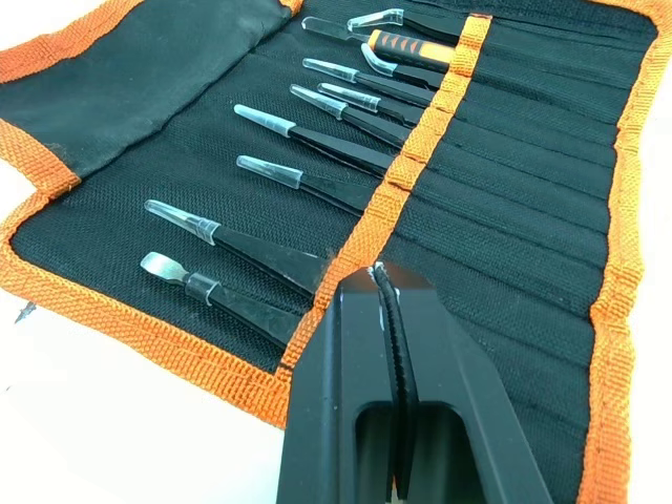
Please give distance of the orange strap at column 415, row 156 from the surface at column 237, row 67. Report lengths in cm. 8.0 centimeters
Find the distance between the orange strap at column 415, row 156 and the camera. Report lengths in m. 0.130 meters
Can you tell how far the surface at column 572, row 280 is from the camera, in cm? 10.5 centimeters
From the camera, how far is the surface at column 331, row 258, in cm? 11.1 centimeters
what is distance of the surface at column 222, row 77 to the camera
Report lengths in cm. 15.4 centimeters
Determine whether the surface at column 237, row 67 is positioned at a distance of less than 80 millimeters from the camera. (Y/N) N
